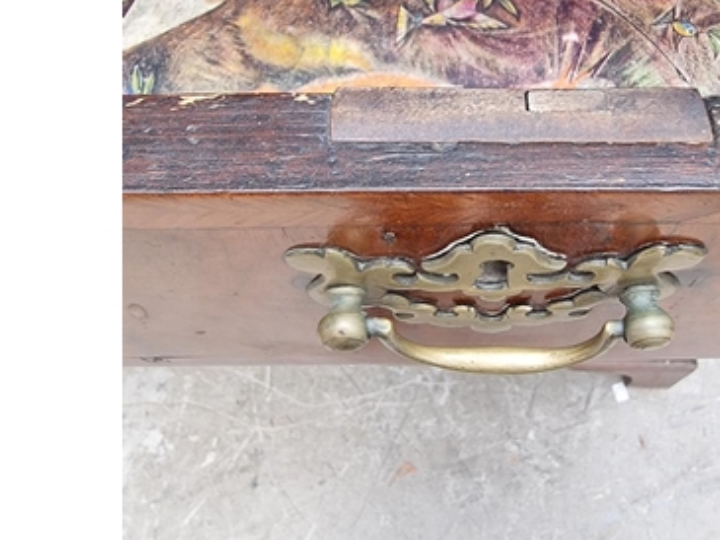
**What's the depth to the brass drawer handle @ column 494, row 296? No need to be exact.**
0.43 metres.

